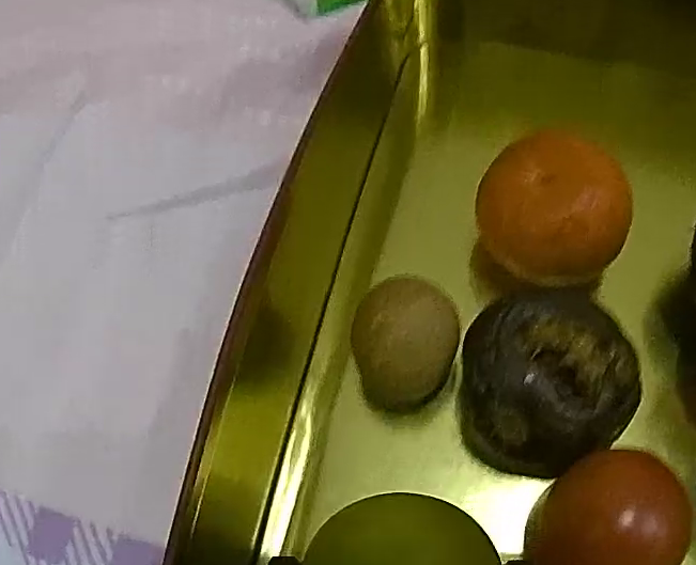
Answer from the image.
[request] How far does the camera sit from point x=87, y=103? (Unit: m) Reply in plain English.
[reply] Point x=87, y=103 lies at roughly 0.209 m from the camera.
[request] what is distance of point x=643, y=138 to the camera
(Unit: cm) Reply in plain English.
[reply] The distance between the lens and point x=643, y=138 is 18.2 cm.
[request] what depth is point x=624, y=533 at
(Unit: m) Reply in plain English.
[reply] Point x=624, y=533 appears at a camera distance of 0.104 m.
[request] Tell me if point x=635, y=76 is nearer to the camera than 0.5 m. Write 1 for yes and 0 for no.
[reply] 1
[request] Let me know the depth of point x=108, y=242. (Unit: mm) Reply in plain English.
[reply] The z-distance from the camera to point x=108, y=242 is 180 mm.
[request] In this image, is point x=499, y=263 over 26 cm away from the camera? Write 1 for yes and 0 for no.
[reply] 0
